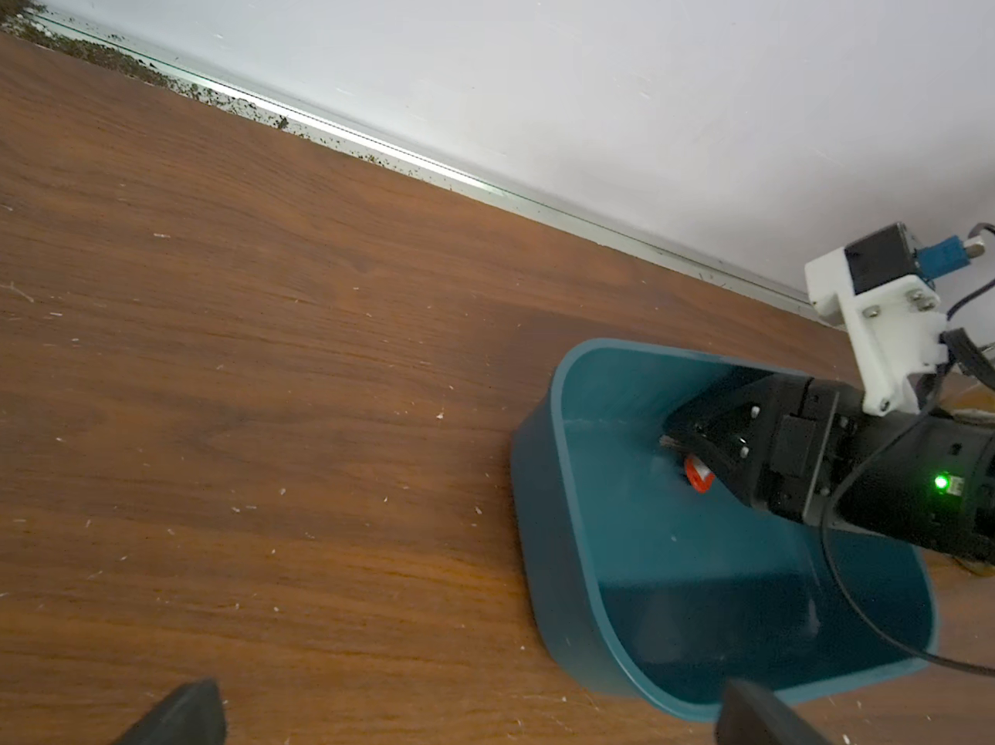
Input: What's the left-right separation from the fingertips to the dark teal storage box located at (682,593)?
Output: Right by 13.0 centimeters
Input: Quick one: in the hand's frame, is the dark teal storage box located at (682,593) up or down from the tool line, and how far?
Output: Down by 14.4 centimeters
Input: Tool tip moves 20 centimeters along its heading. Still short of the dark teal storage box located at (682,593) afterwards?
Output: No
